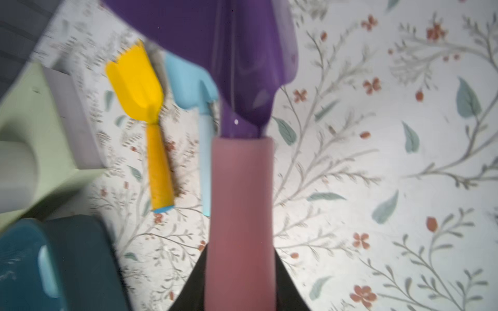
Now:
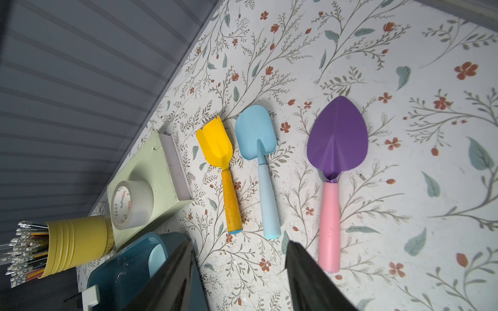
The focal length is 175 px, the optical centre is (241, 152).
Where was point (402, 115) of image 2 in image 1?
[387, 48]
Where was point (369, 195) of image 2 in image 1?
[338, 153]
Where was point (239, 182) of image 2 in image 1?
[172, 142]
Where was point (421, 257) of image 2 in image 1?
[389, 225]
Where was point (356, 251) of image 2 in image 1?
[317, 223]
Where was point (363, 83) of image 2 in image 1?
[344, 2]
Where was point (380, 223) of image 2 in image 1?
[347, 187]
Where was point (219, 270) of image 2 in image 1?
[145, 259]
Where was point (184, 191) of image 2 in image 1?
[91, 156]
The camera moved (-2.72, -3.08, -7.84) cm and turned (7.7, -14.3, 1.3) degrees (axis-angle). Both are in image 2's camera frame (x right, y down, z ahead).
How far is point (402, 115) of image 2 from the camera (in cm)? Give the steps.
In image 1: (387, 48)
Lens distortion: small, but non-square pixels can throw off triangulation
Depth by eye ≈ 20.9 cm
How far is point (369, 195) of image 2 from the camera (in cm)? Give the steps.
In image 1: (338, 153)
Lens distortion: small
With the camera's turn undone = (338, 153) rotated by (-7.7, 14.3, -1.3) degrees = (408, 176)
Disparity in x = 408 − 369 = 39 px
Pixels from centre = 408 − 241 = 167 px
Depth = (focal length × move right − pixels from centre × move ahead) ÷ disparity = (175 × (-2.72) − 167 × (-7.84)) ÷ 39 = (-476 − (-1309.28)) ÷ 39 = 833.28 ÷ 39 = 21.4 cm
